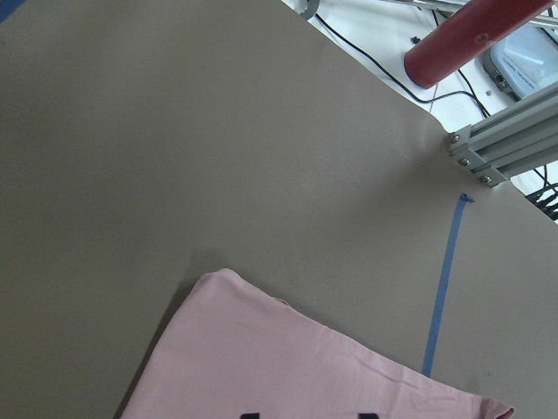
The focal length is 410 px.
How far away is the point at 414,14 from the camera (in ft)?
2.136

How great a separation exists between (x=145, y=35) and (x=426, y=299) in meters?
0.312

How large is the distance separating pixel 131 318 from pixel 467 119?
57.8 cm

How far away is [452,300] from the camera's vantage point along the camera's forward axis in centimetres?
37.3

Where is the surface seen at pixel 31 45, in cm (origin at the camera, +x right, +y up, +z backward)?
(-15.9, 10.5, -26.8)

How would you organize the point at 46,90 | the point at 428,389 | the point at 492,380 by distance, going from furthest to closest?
the point at 492,380, the point at 428,389, the point at 46,90

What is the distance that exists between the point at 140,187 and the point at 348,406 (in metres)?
0.211

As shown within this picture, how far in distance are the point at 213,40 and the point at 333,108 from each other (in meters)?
0.118

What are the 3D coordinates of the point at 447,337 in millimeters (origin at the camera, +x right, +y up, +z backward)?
(146, -111, -358)

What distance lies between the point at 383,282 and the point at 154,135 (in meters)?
0.214

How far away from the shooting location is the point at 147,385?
0.240 metres

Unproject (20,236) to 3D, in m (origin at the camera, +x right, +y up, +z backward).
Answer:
(-0.146, -0.015, -0.234)

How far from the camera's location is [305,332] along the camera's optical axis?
0.297 metres

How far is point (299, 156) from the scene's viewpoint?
34.1 cm

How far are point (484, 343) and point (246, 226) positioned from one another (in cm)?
25.0

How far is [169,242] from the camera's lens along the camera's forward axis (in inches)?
10.70

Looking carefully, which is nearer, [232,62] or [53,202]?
[53,202]

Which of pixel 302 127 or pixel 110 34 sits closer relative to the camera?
pixel 110 34

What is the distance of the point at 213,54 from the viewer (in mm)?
330

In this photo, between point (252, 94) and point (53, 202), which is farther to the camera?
point (252, 94)

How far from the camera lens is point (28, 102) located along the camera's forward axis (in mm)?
257

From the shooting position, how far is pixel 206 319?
266 millimetres

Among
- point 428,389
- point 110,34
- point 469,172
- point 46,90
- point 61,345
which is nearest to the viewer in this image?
point 61,345
